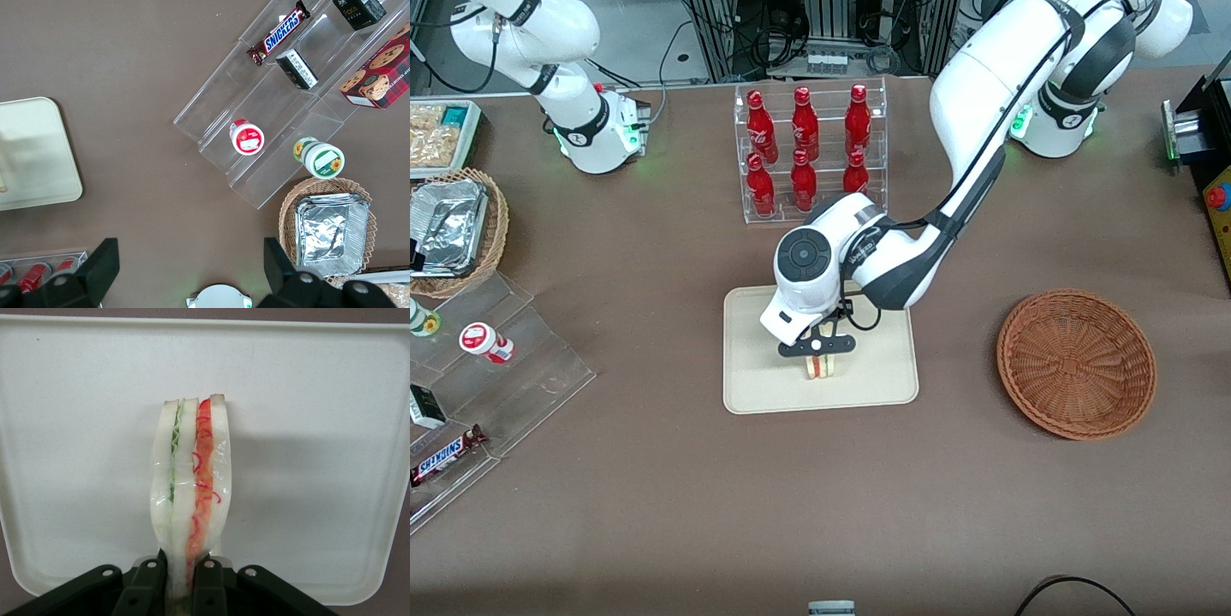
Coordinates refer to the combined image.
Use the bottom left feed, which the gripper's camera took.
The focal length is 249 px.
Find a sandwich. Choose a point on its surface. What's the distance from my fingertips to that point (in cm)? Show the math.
Where the fingertips would meet: pixel (188, 545), depth ≈ 16.3 cm
Sandwich: pixel (192, 491), depth ≈ 12.9 cm
Ahead = object depth − fingertip depth = 12.9 − 16.3 = -3.4 cm
Right of the fingertips ≈ 0.5 cm
Down from the fingertips ≈ -3.9 cm
Straight-line distance = √(ahead² + right² + down²) = √((-3.4)² + 0.5² + (-3.9)²) = 5.2 cm
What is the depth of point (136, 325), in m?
0.20
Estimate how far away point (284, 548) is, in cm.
25.3
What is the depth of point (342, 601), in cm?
26.7
